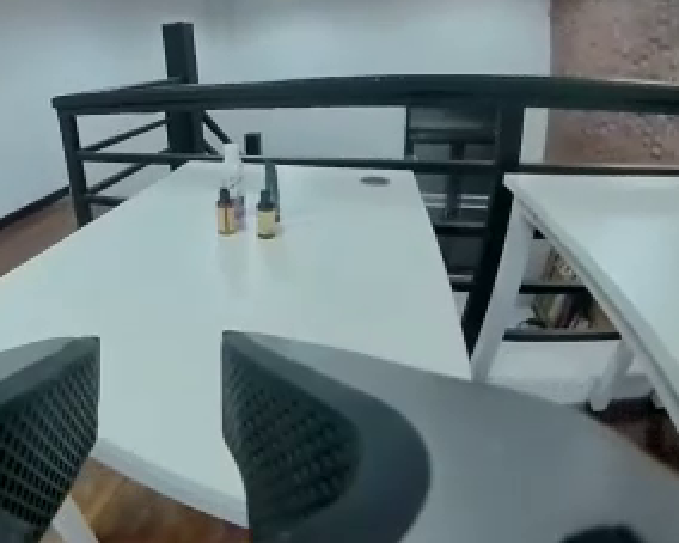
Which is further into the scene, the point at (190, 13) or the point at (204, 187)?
the point at (190, 13)

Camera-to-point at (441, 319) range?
46.6 centimetres

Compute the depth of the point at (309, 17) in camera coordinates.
495.8 centimetres

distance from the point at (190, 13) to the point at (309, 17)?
200.0 centimetres

